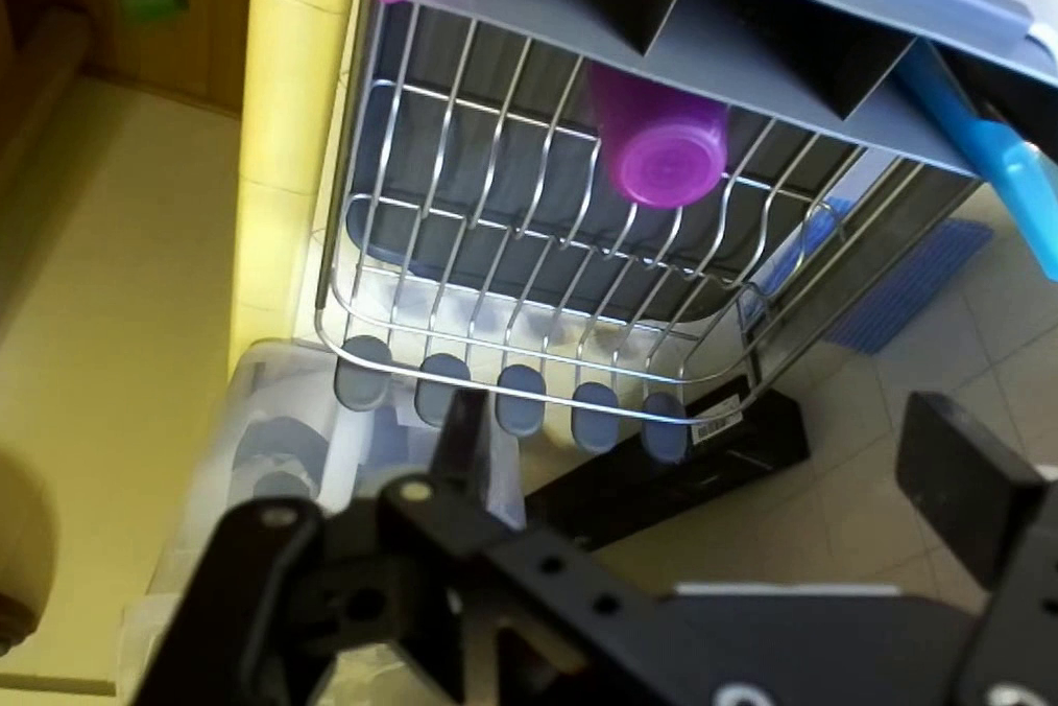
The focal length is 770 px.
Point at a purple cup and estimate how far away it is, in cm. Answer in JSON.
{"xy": [669, 153], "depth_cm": 35.7}
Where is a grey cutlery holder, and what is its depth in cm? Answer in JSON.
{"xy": [730, 69], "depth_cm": 32.3}
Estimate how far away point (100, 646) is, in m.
1.00
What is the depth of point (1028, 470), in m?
0.13
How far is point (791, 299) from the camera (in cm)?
54.9
